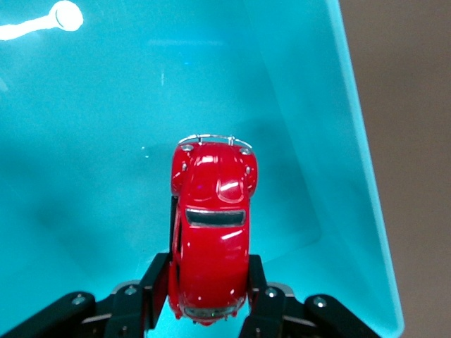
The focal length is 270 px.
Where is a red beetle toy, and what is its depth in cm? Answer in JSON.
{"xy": [213, 181], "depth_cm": 13.2}
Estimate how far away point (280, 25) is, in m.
0.134
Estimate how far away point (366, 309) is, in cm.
17.3
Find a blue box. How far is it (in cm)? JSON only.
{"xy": [101, 98], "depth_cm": 16.0}
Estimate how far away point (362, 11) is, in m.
0.156
